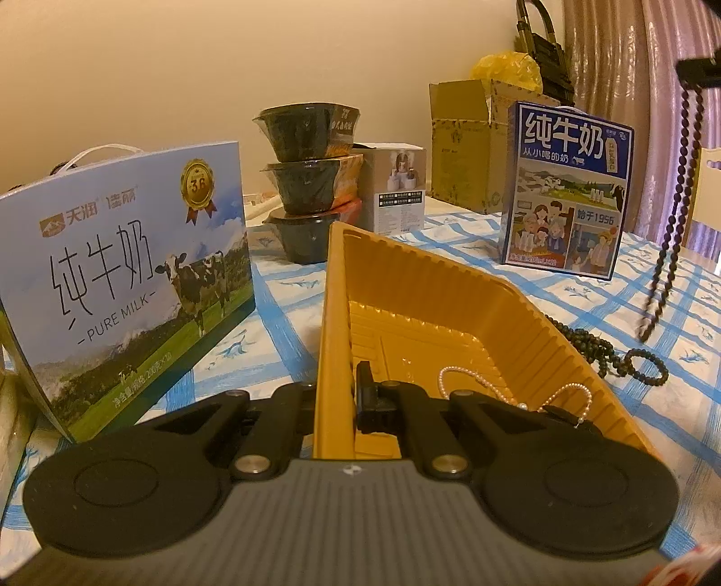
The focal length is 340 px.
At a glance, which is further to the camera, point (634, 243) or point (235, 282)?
point (634, 243)

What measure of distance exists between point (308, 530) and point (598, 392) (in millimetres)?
235

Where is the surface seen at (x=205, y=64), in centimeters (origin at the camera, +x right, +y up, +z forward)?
(-49.0, 74.0, 87.0)

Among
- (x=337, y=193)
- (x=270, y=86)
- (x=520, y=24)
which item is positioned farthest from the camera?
(x=520, y=24)

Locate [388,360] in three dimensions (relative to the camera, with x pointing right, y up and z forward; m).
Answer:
(0.028, -0.057, 0.253)

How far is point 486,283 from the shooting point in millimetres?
336

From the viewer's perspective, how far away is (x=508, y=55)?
1141 mm

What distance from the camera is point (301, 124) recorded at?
0.459 meters

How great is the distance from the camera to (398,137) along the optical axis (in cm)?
128.3

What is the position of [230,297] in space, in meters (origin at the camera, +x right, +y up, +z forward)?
(-0.133, -0.013, 0.352)

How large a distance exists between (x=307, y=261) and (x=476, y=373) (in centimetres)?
35.5

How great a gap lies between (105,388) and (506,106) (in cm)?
106.3

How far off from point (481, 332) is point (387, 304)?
0.113 m

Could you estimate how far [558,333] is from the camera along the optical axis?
24.2 cm

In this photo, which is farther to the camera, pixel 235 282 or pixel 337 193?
pixel 337 193

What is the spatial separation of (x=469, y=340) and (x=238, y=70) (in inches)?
43.74

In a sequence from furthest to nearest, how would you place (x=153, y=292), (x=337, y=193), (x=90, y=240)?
(x=337, y=193) > (x=153, y=292) > (x=90, y=240)

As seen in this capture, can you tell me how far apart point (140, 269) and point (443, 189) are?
1005 mm

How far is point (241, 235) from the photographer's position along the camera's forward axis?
358 mm

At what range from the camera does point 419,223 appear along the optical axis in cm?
71.3

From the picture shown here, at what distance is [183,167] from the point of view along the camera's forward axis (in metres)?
0.256

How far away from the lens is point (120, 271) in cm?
20.8

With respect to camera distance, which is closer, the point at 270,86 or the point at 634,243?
the point at 634,243
